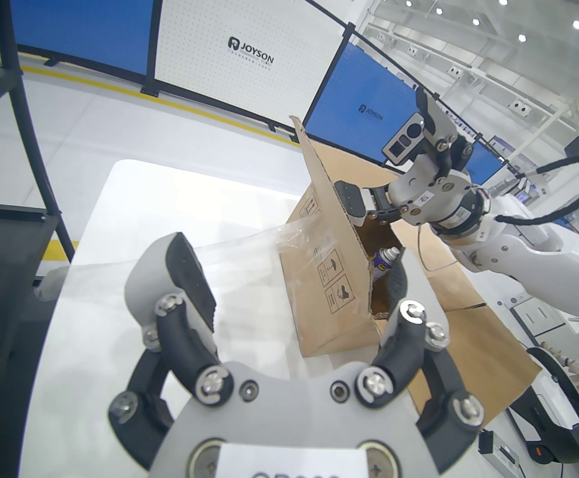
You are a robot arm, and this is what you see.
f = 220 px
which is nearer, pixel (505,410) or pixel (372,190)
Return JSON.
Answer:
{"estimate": "pixel (372,190)"}
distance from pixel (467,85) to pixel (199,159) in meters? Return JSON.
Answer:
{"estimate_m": 6.47}
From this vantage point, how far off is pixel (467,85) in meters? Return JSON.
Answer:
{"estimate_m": 4.72}
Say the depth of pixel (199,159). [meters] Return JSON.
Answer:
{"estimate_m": 1.55}
